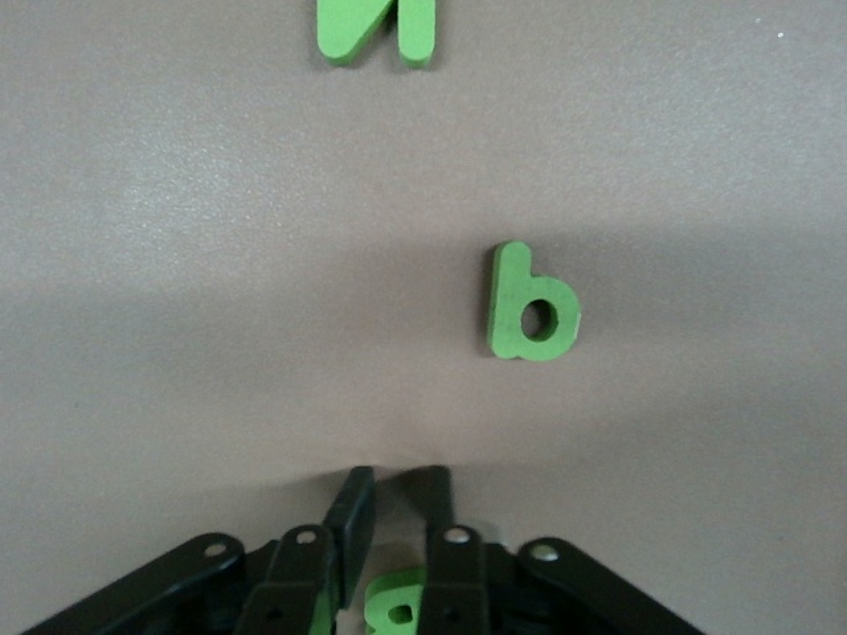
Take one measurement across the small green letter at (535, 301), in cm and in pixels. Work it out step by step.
Actual span ≈ 2.4 cm
Endpoints: (492, 298), (579, 305)
Span in pixels = sqrt((579 - 492)^2 + (305 - 298)^2) = 87 px
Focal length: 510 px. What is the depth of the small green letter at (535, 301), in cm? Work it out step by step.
Distance = focal length * actual span / span in pixels = 510 * 2.4 / 87 = 14.1 cm
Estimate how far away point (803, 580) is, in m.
0.167
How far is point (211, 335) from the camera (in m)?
0.149
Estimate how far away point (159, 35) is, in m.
0.134
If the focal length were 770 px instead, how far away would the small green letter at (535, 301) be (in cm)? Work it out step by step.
Distance = focal length * actual span / span in pixels = 770 * 2.4 / 87 = 21.2 cm
